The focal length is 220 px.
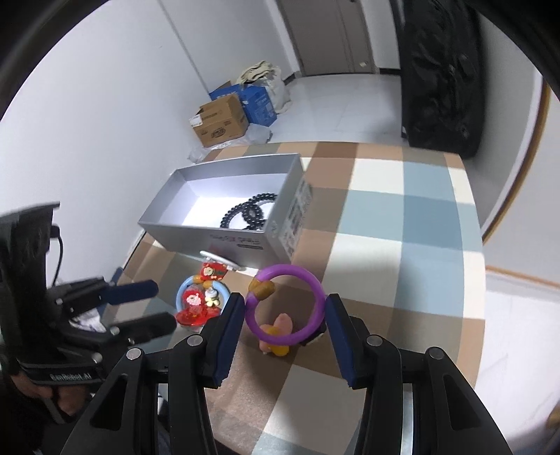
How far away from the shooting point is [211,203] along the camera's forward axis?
0.288m

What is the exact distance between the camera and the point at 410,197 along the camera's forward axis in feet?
0.653

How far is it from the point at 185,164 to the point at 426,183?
3.997 feet

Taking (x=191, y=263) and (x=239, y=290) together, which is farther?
(x=191, y=263)

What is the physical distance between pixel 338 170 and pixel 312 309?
0.174 meters

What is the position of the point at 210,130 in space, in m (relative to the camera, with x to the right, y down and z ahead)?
(-0.405, -0.611, 1.004)

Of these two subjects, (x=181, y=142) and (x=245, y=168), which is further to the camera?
(x=181, y=142)

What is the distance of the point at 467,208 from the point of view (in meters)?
0.167

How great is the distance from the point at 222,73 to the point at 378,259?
1.603 meters

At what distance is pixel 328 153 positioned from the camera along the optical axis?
28.1 cm

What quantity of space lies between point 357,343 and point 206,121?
47.43 inches

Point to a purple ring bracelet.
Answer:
[312,280]

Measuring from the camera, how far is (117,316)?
0.223 metres

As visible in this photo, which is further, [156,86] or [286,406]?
[156,86]

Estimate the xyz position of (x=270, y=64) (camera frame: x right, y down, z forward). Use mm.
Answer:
(-105, -1180, 1064)

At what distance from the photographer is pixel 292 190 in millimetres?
185

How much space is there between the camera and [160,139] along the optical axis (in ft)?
2.960

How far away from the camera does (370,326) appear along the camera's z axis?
0.146m
